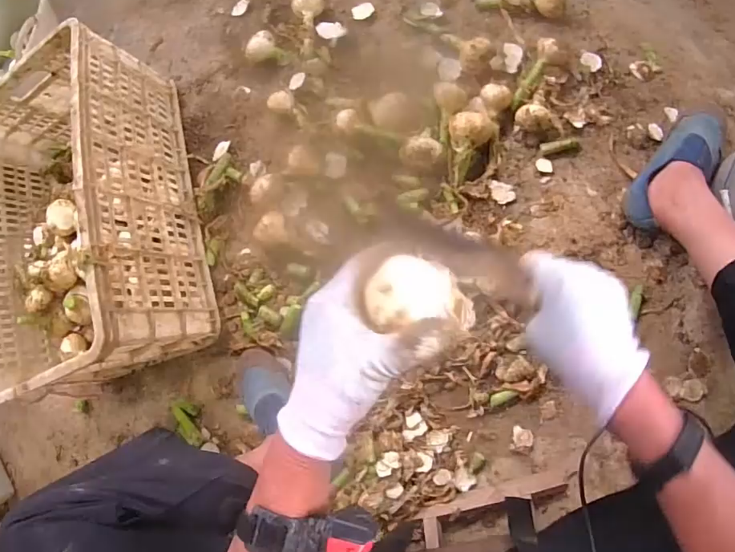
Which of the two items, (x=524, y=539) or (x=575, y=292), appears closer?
(x=575, y=292)

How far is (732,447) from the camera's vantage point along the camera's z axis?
37.4cm

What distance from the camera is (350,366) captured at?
31.1 centimetres

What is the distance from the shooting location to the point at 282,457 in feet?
1.034

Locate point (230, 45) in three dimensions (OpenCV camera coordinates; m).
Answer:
(-0.247, -0.430, 0.816)

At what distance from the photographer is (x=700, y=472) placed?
0.277 metres

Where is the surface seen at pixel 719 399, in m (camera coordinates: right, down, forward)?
(0.533, 0.165, 0.592)

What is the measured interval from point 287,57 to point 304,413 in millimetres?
646

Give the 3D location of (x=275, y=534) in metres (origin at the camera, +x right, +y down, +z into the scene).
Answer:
(-0.064, 0.172, 0.297)

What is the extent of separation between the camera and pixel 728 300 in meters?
0.434

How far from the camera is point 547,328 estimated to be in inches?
13.39

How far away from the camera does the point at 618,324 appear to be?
0.334 metres

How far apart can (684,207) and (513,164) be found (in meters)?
0.251

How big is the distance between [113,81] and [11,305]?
40.8 cm

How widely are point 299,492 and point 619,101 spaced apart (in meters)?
0.697

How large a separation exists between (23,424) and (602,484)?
1160 mm

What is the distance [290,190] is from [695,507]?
67.2 cm

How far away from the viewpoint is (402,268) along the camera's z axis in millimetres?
322

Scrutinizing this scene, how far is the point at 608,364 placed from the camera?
316mm
